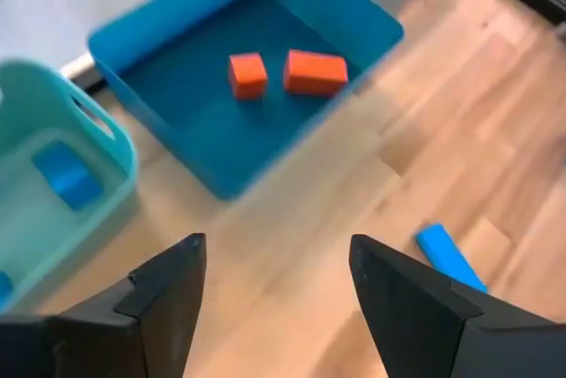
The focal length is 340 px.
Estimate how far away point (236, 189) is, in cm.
30.3
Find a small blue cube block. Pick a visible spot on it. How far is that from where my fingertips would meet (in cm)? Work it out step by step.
Where the fingertips would meet: at (285, 251), depth ≈ 11.0 cm
Small blue cube block: at (73, 183), depth ≈ 27.8 cm
Ahead = object depth - fingertip depth = 27.8 - 11.0 = 16.8 cm
Right of the fingertips ≈ -15.8 cm
Down from the fingertips ≈ -2.7 cm
Total distance = √(ahead² + right² + down²) = √(16.8² + (-15.8)² + (-2.7)²) = 23.2 cm
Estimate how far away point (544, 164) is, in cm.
38.3
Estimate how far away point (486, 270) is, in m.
0.33
